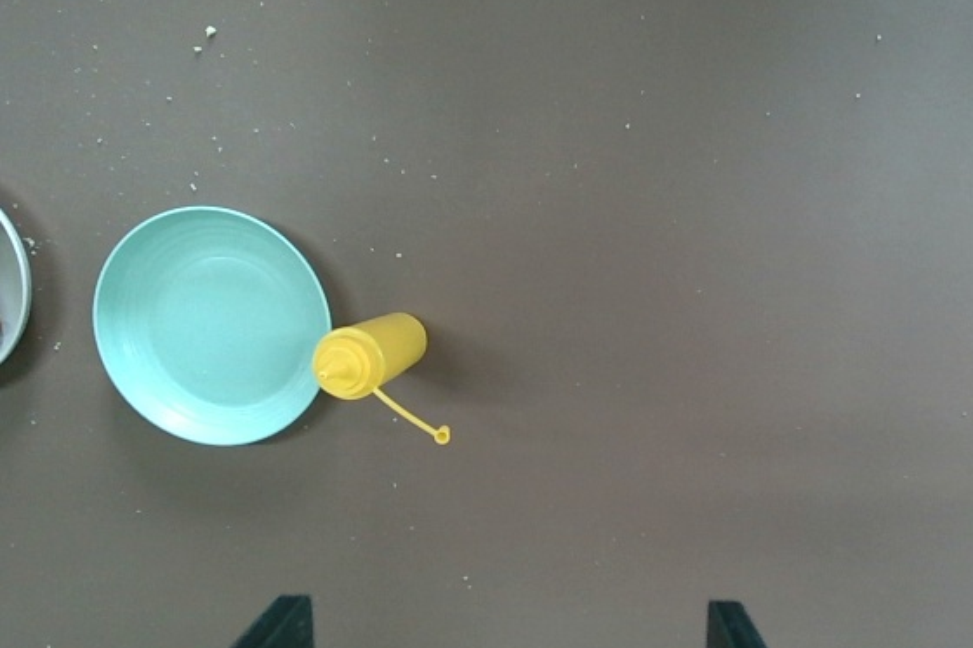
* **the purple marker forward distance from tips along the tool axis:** purple marker not visible
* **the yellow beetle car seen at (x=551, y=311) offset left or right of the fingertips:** yellow beetle car not visible
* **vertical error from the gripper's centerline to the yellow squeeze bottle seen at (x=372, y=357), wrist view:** up by 37 mm
